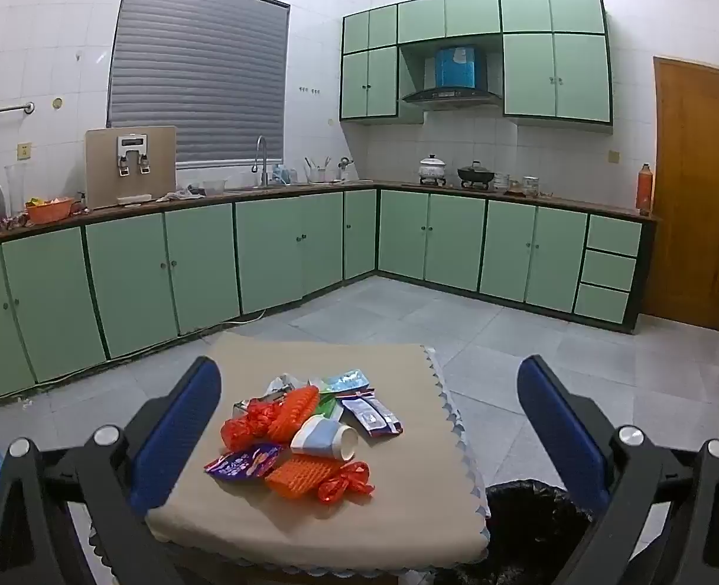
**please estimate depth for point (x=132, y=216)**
148 cm

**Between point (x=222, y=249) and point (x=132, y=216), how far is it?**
58 cm

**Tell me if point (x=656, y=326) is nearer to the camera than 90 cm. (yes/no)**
No

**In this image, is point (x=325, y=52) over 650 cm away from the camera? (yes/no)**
No

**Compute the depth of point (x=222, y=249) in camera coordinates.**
194 cm

